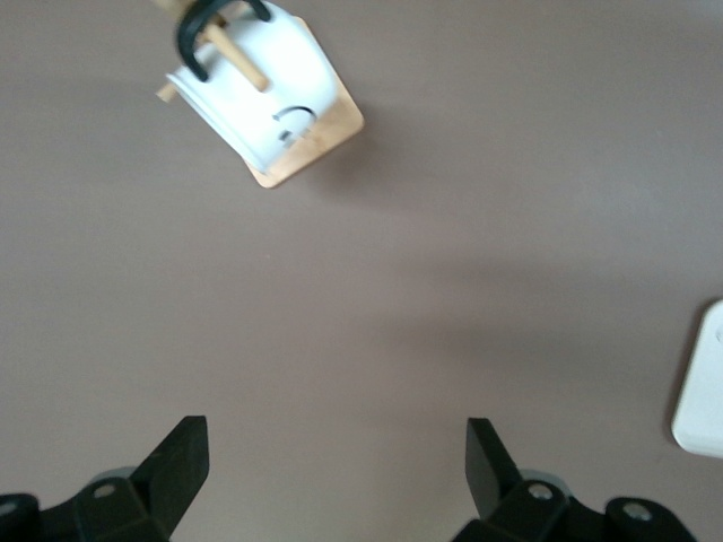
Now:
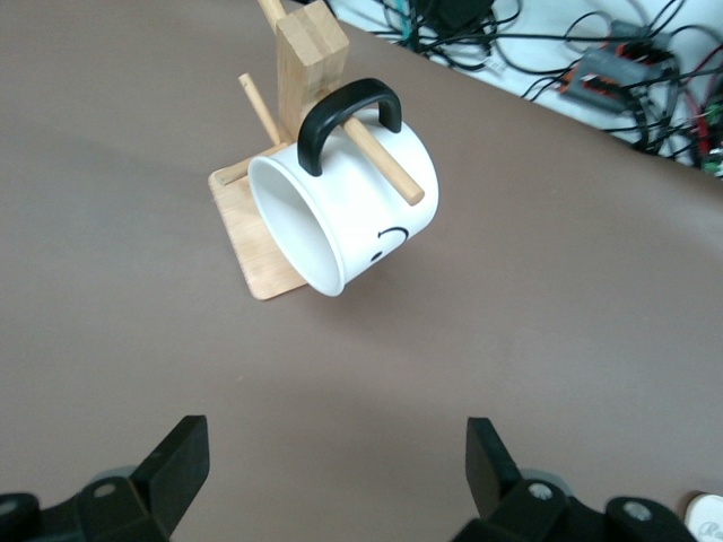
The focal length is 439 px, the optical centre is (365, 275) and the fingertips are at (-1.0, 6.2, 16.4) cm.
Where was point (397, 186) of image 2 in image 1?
[247, 79]
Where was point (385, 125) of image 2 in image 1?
[259, 18]
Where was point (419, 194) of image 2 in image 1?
[263, 81]
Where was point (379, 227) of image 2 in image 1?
[272, 111]
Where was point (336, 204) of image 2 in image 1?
[227, 102]
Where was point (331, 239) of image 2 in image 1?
[230, 134]
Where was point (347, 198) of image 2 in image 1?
[234, 93]
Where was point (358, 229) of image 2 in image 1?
[253, 118]
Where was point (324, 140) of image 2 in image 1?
[195, 49]
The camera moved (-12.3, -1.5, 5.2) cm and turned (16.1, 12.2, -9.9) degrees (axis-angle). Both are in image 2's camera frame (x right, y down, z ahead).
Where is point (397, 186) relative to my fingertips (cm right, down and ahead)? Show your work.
Same point in image 1: (247, 79)
Lens distortion: small
Without the rotation = (247, 79) rotated by (-16.1, -12.2, 9.9) degrees = (181, 180)
Shift in x = 181 - 397 = -216 px
Pixels from centre = 181 - 365 = -184 px
Depth = (focal length * move right - pixels from centre * move ahead) / shift = (439 * (-12.3) - (-184) * 5.2) / (-216) = (-5399.7 - (-956.8)) / (-216) = -4442.9 / (-216) = 20.6 cm
Right of the camera = (x - centre x) * depth / focal length = (397 - 365) * 20.6 / 439 = 1.5 cm
Down from the camera = (y - centre y) * depth / focal length = (186 - 275) * 20.6 / 439 = -4.2 cm
From the fingertips = (right, down, depth) - fingertips = (1.5, -4.2, 20.6) - (-1.0, 6.2, 16.4) = (2.5, -10.4, 4.2) cm
Would the fingertips close on that exact spot? no
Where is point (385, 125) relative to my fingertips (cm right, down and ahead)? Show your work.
Same point in image 1: (259, 18)
Lens distortion: small
Without the rotation = (259, 18) rotated by (-16.1, -12.2, 9.9) degrees = (207, 132)
Shift in x = 207 - 385 = -178 px
Pixels from centre = 207 - 365 = -158 px
Depth = (focal length * move right - pixels from centre * move ahead) / shift = (439 * (-12.3) - (-158) * 5.2) / (-178) = (-5399.7 - (-821.6)) / (-178) = -4578.1 / (-178) = 25.7 cm
Right of the camera = (x - centre x) * depth / focal length = (385 - 365) * 25.7 / 439 = 1.2 cm
Down from the camera = (y - centre y) * depth / focal length = (125 - 275) * 25.7 / 439 = -8.8 cm
From the fingertips = (right, down, depth) - fingertips = (1.2, -8.8, 25.7) - (-1.0, 6.2, 16.4) = (2.2, -15.0, 9.3) cm
Would the fingertips close on that exact spot? no
